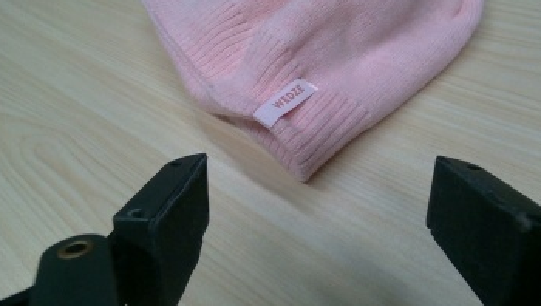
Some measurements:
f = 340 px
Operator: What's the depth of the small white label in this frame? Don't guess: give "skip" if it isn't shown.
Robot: 14.9 cm
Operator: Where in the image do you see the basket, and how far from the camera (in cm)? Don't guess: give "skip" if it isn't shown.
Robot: skip
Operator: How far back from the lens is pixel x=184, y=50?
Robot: 18.6 cm
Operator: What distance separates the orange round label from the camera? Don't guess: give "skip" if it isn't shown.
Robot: skip
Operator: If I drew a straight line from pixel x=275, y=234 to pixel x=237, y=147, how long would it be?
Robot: 5.2 cm
